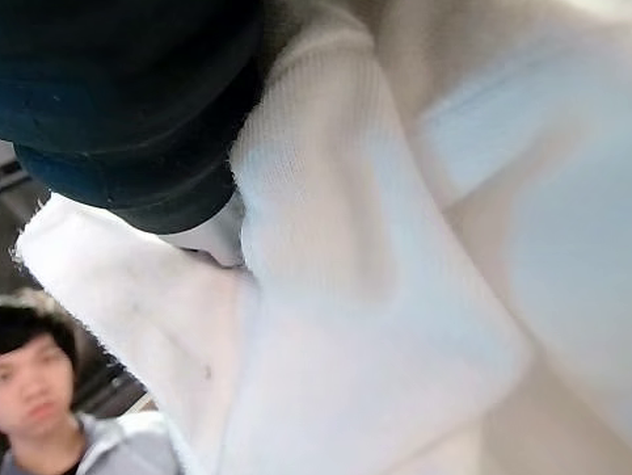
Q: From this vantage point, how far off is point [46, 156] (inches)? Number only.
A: 2.4
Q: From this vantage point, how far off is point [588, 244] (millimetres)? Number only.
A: 86
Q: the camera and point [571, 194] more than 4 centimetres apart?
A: yes
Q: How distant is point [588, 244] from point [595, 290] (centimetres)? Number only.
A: 1.0
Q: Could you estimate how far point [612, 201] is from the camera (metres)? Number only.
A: 0.086
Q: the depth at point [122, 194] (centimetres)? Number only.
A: 6.2
